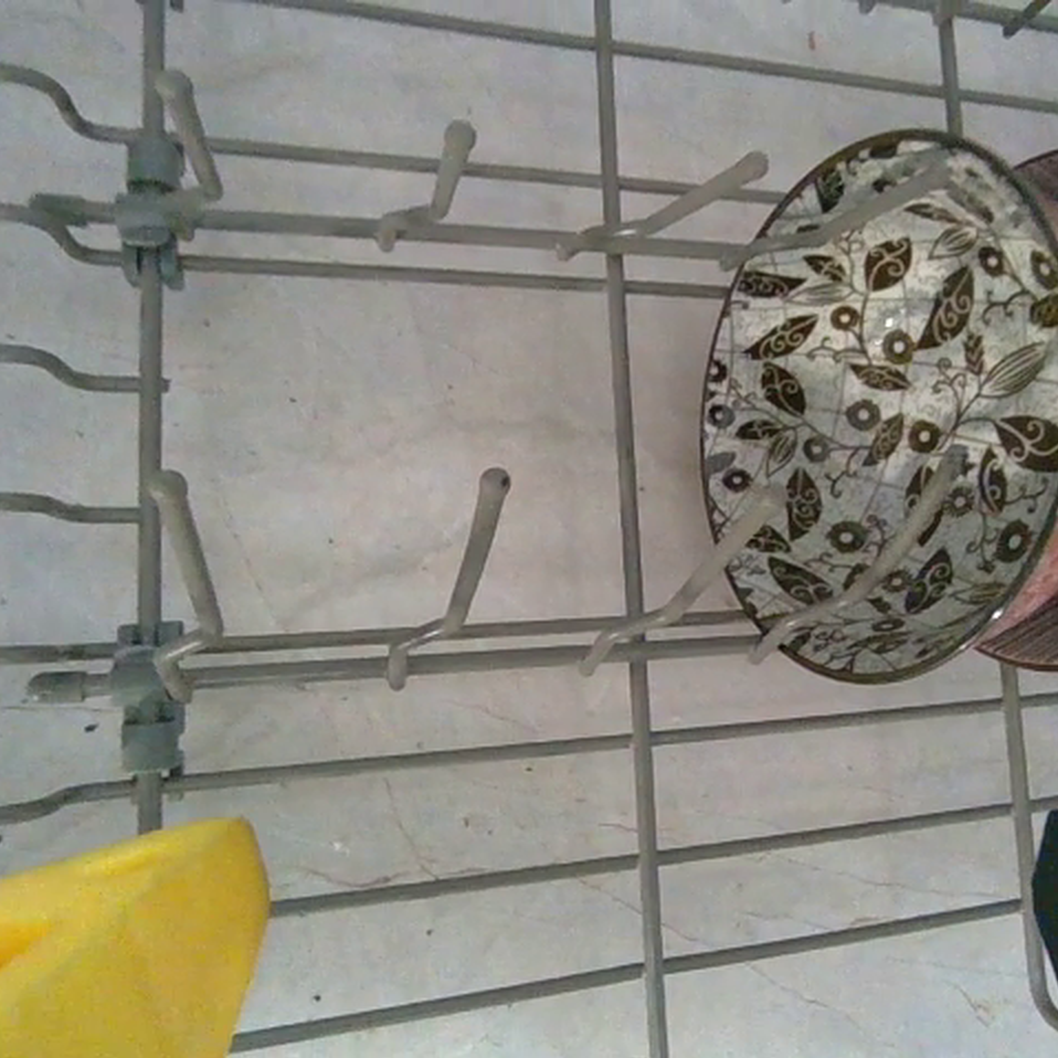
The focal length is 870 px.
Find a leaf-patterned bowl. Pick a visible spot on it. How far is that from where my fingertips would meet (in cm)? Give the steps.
Where the fingertips would meet: at (650, 860), depth ≈ 9.3 cm
Leaf-patterned bowl: at (884, 347), depth ≈ 23.3 cm
Ahead = object depth − fingertip depth = 23.3 − 9.3 = 14.0 cm
Right of the fingertips ≈ 6.5 cm
Down from the fingertips ≈ -8.5 cm
Distance = √(ahead² + right² + down²) = √(14.0² + 6.5² + (-8.5)²) = 17.6 cm
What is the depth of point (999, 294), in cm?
20.4
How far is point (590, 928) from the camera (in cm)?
23.5
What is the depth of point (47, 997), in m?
0.062
